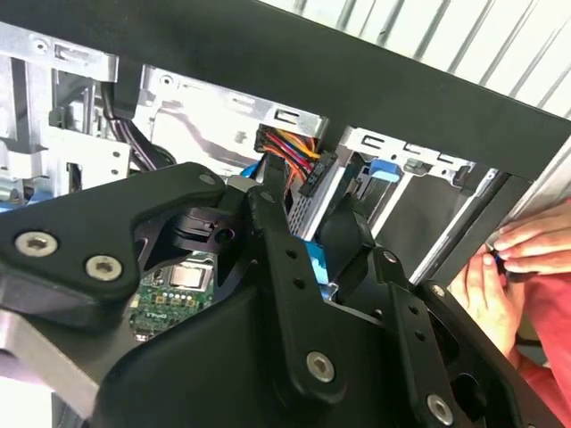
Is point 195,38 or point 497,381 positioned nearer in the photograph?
point 497,381

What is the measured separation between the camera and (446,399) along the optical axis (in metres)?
0.072

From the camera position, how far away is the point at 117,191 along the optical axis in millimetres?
89

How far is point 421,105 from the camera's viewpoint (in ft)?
0.554

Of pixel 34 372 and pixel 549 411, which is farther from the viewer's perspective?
pixel 549 411

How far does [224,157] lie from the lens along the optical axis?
1.185ft

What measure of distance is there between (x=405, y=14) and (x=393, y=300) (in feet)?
0.996

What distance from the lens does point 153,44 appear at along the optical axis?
0.139 m

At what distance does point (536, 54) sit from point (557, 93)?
0.179 ft

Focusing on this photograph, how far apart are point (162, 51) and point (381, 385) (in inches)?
5.50

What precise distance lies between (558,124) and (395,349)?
0.575 ft

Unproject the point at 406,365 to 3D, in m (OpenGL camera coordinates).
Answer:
(0.027, -0.033, -0.076)

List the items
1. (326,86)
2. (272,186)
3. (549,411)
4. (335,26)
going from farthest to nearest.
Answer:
(335,26) > (326,86) > (272,186) > (549,411)

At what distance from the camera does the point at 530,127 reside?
0.602ft

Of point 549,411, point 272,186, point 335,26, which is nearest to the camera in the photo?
point 549,411

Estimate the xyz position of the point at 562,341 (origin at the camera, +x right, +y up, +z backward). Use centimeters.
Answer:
(48.9, -22.8, -61.4)

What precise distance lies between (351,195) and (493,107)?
0.288 ft

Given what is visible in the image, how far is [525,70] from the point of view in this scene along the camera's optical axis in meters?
0.353

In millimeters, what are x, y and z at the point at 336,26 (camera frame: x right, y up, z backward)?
(46, 163, -308)

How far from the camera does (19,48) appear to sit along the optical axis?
0.137 m

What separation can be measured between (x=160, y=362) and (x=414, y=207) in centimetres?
27.0

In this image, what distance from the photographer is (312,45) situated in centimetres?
14.7

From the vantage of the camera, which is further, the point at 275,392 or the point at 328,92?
the point at 328,92
